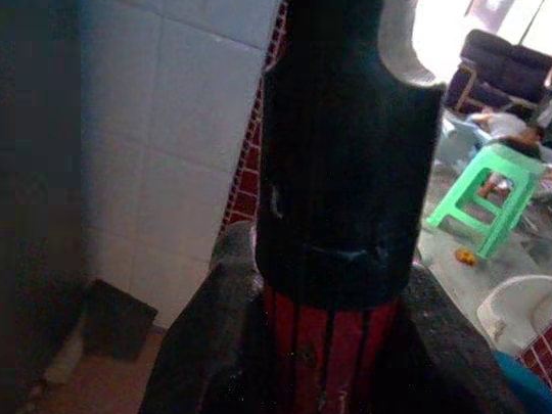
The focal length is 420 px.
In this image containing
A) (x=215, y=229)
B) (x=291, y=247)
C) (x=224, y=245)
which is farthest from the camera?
(x=215, y=229)

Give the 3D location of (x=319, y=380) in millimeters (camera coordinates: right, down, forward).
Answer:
(7, 28, 66)

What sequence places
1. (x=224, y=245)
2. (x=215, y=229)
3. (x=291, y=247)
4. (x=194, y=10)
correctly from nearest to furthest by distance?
(x=291, y=247)
(x=224, y=245)
(x=194, y=10)
(x=215, y=229)

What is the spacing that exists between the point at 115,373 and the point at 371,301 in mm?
904

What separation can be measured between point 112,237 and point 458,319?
0.854 meters

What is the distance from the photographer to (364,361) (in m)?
0.065

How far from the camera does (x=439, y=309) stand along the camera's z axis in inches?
2.59

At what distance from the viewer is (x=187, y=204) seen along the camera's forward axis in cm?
77.2

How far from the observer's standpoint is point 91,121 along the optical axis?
703 millimetres

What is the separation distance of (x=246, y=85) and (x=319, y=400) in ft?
1.986

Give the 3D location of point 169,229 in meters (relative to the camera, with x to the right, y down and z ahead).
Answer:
(-0.205, 0.044, 0.810)

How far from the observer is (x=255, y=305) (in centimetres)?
6.6

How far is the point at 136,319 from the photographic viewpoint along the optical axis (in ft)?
3.024

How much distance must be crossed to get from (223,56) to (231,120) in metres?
0.096

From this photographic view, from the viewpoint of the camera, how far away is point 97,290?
92.8cm

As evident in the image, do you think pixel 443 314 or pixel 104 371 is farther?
pixel 104 371

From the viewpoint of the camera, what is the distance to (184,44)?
2.016ft

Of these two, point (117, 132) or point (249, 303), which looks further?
point (117, 132)

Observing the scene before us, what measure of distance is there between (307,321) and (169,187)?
0.727 m

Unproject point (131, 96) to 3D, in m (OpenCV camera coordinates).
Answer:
(-0.229, -0.174, 0.671)

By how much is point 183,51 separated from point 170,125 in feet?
0.401

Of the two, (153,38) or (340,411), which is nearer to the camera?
(340,411)

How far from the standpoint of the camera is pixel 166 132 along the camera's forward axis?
27.48 inches
